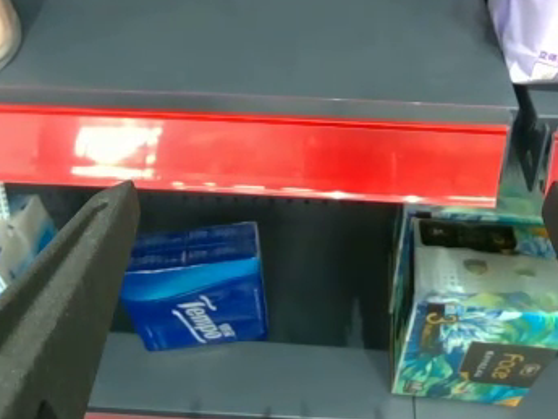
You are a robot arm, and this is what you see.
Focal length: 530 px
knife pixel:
No knife visible.
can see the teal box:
Yes.
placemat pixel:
Placemat not visible.
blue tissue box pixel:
(194, 287)
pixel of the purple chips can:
Not found.
